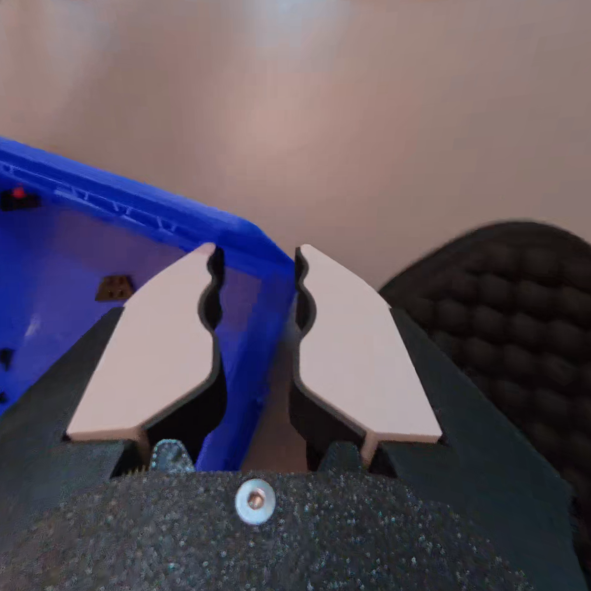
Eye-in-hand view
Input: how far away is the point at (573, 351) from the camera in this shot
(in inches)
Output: 6.6 in
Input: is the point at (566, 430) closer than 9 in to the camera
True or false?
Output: true
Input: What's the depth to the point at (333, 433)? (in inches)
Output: 2.8 in
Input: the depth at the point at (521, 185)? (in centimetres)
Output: 19.1 cm
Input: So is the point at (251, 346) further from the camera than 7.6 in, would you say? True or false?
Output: false
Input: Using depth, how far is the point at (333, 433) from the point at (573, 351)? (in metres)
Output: 0.152 m
